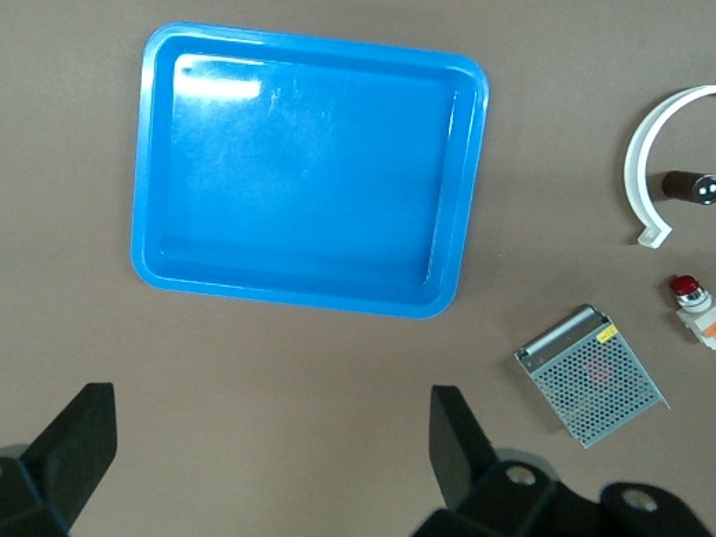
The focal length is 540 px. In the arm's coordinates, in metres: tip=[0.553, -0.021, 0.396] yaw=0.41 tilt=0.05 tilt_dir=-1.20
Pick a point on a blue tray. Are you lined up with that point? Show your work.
Blue tray: pixel (306, 164)
Where the gripper would land: (297, 220)
Offset right in the picture ≈ 0.010 m
Offset up in the picture ≈ 0.059 m
Picture right, in the arm's axes = (cos(yaw), sin(yaw)) = (cos(0.41), sin(0.41)) = (0.917, 0.399)
Picture up, in the arm's axes = (-sin(yaw), cos(yaw)) = (-0.399, 0.917)
Move = offset right * picture right + offset up * picture up = 0.010 * (0.917, 0.399) + 0.059 * (-0.399, 0.917) = (-0.014, 0.058) m
New position = tip + move = (0.553, -0.021) + (-0.014, 0.058) = (0.539, 0.037) m
Distance to move = sqrt((-0.014)^2 + 0.058^2) = 0.060 m
Lined up (within 0.02 m)? 0.060 >= 0.02, so no
